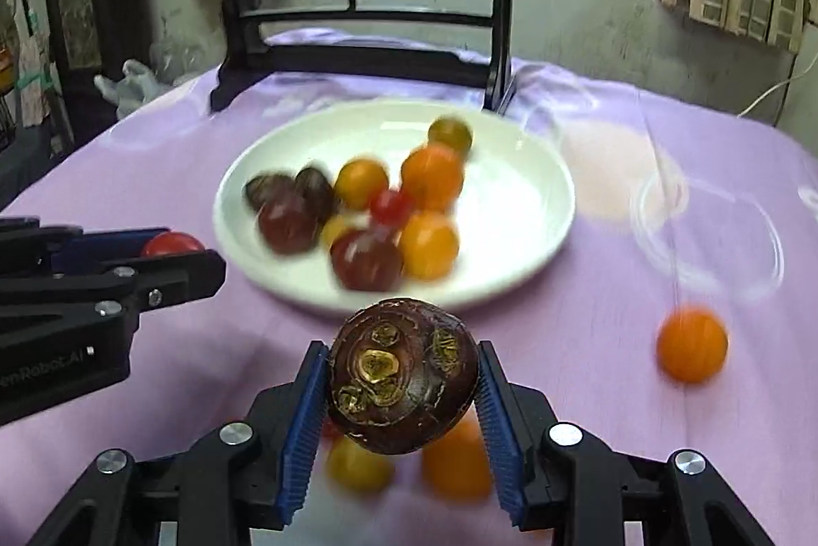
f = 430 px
To get the orange @ (693, 337) over to the dark brown round fruit @ (401, 359), would it have to go right or left in the image? Left
For the purple cloth @ (705, 207) to end up at the dark brown round fruit @ (401, 359), does it shift right or left? Left
Looking at the gripper camera image, is the dark brown round fruit @ (401, 359) wider than 8 centimeters? No
From where the camera sits, is the dark brown round fruit @ (401, 359) farther or closer than the orange @ (693, 337)? Closer
Thinking about the orange @ (693, 337), would the purple cloth @ (705, 207) need to go farther away from the camera or closer to the camera to end up in the same spot? Closer
Where is the purple cloth @ (705, 207) vertically in the frame compared to the orange @ (693, 337), up or down? Up
To drag the dark brown round fruit @ (401, 359) across to the purple cloth @ (705, 207), does it go up or down in the image? Up
